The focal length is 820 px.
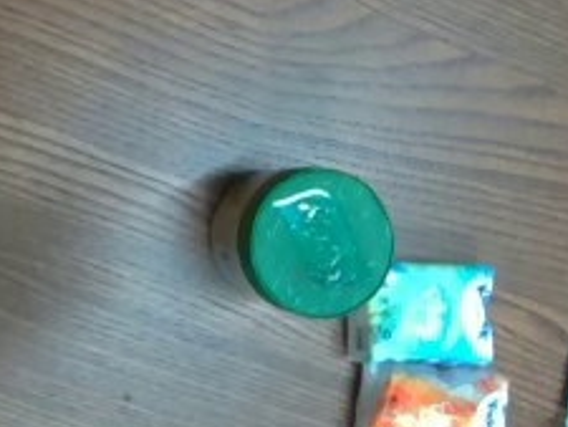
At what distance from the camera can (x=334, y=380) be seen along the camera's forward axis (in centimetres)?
45.2

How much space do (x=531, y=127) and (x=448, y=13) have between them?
0.263 feet

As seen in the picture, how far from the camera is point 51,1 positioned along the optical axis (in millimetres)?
406

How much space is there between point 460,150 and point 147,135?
0.175 metres

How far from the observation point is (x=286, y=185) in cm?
35.5

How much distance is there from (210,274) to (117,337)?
0.058 m

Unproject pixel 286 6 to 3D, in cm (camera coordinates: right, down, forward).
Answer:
(0.0, -11.2, 44.2)

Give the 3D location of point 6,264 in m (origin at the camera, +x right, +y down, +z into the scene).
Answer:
(-0.140, 0.026, 0.402)

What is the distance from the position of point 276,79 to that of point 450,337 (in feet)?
0.527

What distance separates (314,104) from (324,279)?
0.123 metres

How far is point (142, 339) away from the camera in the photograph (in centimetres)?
42.3

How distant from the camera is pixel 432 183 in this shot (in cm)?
46.7

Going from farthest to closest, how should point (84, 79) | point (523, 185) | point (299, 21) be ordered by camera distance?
point (523, 185)
point (299, 21)
point (84, 79)

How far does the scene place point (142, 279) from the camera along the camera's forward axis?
42.2 cm

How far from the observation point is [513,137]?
48.1cm

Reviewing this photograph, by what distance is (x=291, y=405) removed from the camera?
1.463ft

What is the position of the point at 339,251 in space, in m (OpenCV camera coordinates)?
(0.023, 0.016, 0.362)

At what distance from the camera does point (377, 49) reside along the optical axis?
1.499 feet

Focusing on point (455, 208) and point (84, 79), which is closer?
point (84, 79)

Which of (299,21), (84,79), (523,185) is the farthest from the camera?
(523,185)

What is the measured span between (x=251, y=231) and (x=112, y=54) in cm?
13.2

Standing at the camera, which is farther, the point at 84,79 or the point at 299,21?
the point at 299,21
